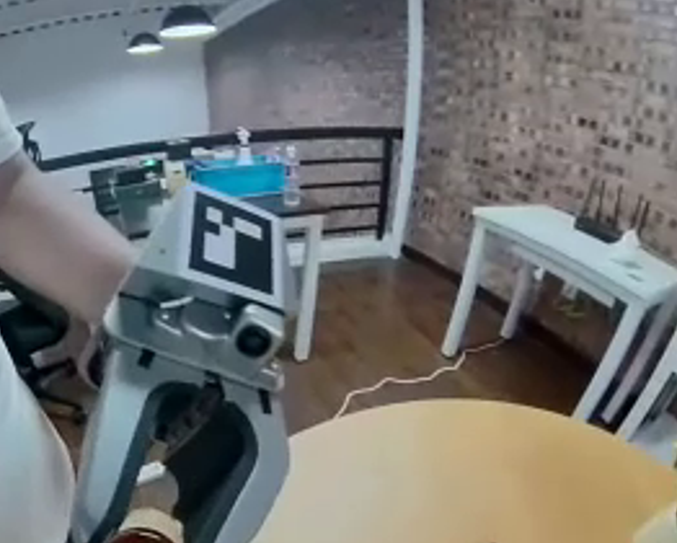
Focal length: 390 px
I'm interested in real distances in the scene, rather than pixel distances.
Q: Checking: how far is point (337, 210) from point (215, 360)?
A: 10 ft.
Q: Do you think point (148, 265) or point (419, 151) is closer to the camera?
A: Point (148, 265).
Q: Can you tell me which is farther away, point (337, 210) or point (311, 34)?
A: Point (311, 34).
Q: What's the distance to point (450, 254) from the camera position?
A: 10 ft.
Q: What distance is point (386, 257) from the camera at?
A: 11 ft.
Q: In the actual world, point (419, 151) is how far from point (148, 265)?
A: 11 ft.
